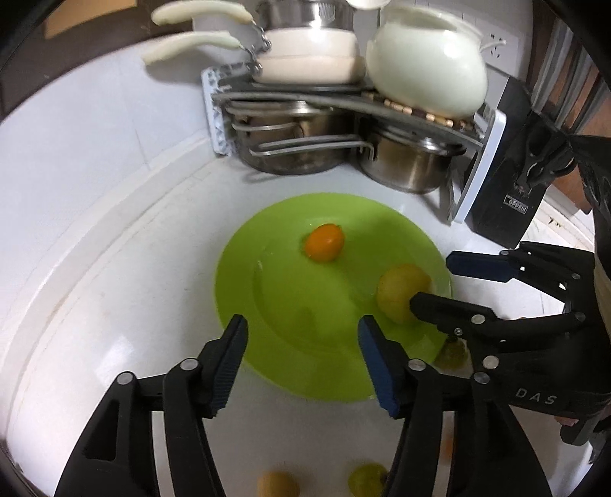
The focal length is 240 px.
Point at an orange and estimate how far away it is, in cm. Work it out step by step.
Pixel: (323, 246)
Opposite edges: (313, 260), (337, 225)
Size in the image = √((337 − 313)² + (260 − 225)²) = 42 px
True size ≈ 4.0 cm
Distance = focal length × true size / size in the image = 240 × 4.0 / 42 = 22.9 cm
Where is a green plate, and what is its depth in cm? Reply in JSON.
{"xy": [302, 307], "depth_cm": 19.8}
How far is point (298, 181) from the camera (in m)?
0.328
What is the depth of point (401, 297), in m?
0.160
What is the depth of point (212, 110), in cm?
29.6
